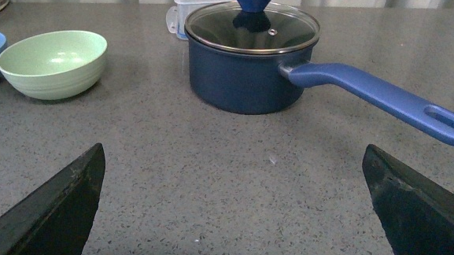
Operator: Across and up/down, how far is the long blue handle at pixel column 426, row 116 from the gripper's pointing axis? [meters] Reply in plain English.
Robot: It's 0.158 meters right and 0.068 meters down.
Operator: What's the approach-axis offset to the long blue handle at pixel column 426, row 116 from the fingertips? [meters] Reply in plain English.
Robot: 0.112 meters in the pointing direction.
